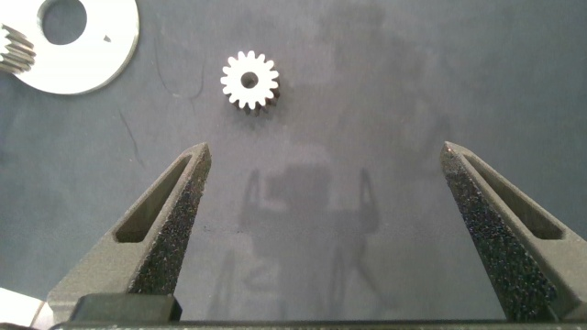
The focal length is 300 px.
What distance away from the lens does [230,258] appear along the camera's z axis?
290 mm

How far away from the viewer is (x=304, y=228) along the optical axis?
289 mm

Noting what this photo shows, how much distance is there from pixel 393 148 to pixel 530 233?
21.4 centimetres

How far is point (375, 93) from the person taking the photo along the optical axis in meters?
0.287

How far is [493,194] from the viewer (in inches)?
3.63

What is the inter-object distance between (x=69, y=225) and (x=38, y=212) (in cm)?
3.3

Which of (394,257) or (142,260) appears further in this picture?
(394,257)

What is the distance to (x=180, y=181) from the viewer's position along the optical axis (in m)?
0.100

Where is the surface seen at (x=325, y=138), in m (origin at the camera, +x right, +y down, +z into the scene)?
(0.026, -0.026, 0.288)

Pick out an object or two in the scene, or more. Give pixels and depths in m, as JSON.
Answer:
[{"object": "larger gear", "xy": [249, 82], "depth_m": 0.276}, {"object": "plate", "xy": [83, 55], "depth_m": 0.277}]

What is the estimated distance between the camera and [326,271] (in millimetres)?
290

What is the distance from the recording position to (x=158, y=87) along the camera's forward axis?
0.287m

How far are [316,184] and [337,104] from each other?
0.261 feet

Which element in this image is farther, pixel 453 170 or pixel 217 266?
pixel 217 266

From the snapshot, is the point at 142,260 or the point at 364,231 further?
the point at 364,231

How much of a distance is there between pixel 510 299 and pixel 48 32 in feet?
1.315

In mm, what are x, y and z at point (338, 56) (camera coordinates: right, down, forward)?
(40, -105, 286)

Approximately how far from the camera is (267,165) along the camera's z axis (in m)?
0.288
